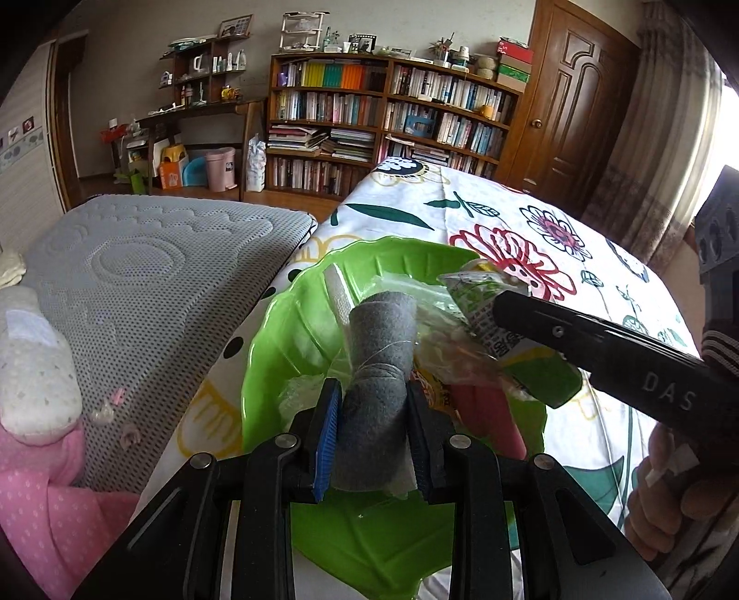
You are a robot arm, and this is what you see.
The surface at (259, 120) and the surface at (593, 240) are 205 cm apart.
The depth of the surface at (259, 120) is 154 cm.
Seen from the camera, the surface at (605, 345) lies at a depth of 7 cm.
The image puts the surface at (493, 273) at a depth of 16 cm.
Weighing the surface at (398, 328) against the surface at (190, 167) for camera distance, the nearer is the surface at (398, 328).
